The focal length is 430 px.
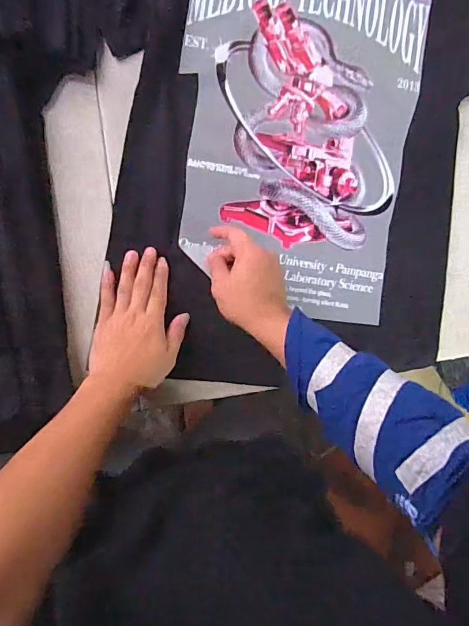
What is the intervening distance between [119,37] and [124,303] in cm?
34.6

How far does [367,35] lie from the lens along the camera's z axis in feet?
1.914

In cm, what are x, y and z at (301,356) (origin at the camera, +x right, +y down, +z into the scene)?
(6.4, 4.1, 40.9)

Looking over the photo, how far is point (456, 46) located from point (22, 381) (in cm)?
72.7

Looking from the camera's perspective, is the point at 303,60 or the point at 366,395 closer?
the point at 366,395

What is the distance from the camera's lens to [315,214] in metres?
0.576

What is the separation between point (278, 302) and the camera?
473mm

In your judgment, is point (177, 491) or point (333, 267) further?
point (333, 267)

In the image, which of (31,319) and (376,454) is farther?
(31,319)

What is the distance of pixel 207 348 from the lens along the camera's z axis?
0.541 meters

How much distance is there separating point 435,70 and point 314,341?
0.463m

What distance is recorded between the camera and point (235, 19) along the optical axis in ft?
1.825

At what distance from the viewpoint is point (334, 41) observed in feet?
1.892

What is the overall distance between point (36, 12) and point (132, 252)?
0.303 metres

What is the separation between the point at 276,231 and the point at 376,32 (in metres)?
0.321

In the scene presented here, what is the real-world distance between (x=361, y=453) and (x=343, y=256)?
0.294 m

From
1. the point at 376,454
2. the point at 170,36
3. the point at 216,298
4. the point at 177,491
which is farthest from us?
the point at 170,36

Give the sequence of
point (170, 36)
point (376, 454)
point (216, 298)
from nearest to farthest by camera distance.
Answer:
point (376, 454), point (216, 298), point (170, 36)

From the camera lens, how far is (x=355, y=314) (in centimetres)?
58.1

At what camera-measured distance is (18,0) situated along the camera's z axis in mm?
467

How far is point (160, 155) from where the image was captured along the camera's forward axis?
1.760 ft

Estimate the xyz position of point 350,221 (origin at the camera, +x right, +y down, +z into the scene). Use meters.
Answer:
(0.159, -0.126, 0.581)

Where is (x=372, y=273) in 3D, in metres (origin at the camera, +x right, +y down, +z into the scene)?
(0.189, -0.055, 0.581)
